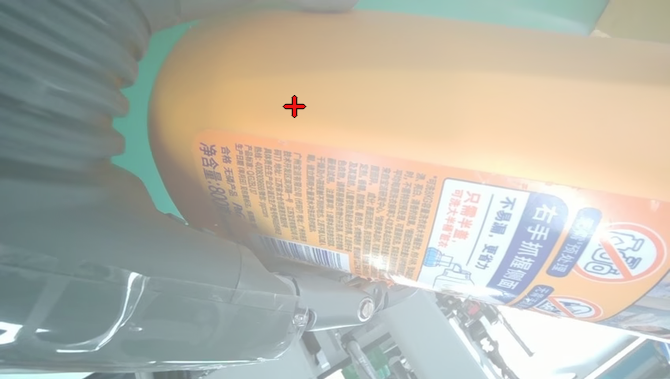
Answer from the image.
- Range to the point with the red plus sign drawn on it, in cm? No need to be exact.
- 8 centimetres
